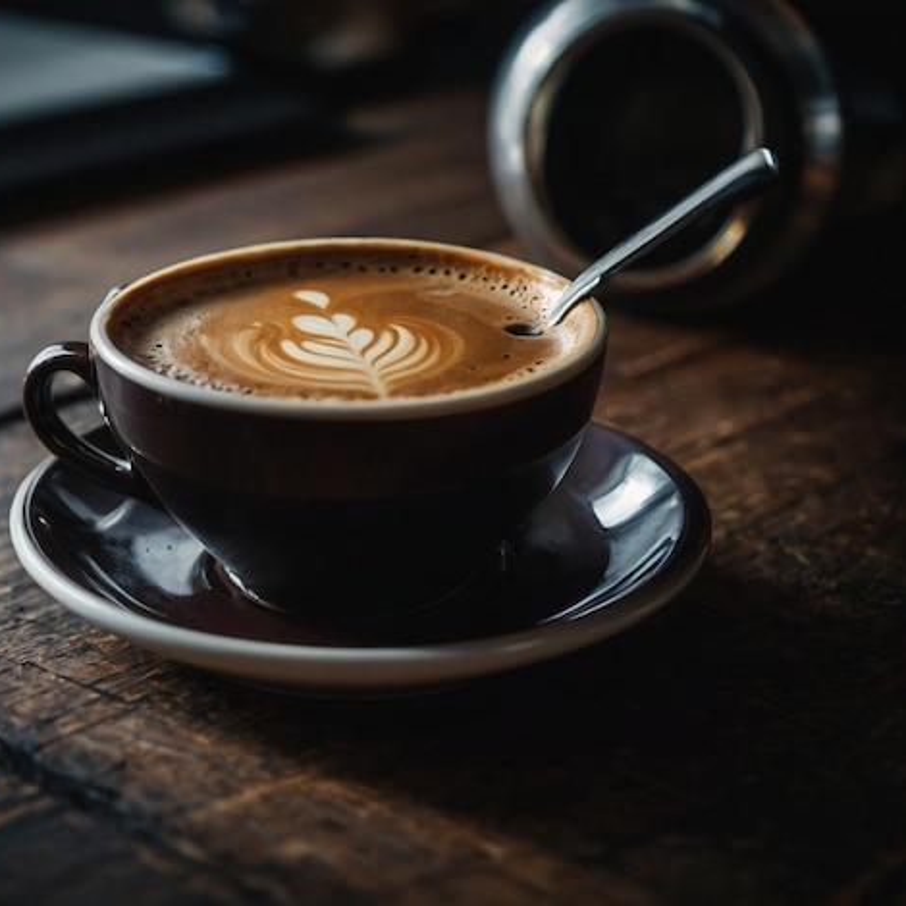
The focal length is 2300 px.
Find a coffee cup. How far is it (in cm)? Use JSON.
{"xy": [336, 413], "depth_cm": 45.9}
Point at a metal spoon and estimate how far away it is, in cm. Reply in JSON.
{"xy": [662, 230], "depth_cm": 51.4}
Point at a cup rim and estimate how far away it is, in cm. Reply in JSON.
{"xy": [324, 403], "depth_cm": 46.3}
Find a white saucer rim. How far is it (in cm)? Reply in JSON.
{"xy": [363, 656], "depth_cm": 44.8}
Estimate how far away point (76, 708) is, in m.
0.48
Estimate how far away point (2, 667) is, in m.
0.50
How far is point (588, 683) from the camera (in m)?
0.49
